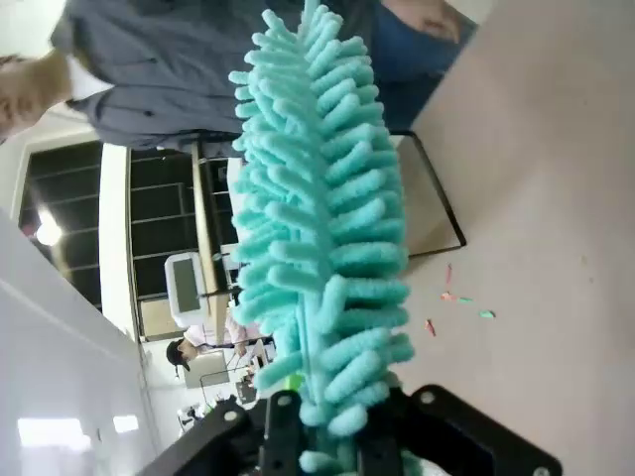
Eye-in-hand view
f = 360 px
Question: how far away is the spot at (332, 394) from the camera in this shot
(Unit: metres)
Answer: about 0.09 metres

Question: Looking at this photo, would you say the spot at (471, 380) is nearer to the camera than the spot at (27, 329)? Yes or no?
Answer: yes

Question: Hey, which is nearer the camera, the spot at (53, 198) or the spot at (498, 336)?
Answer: the spot at (498, 336)

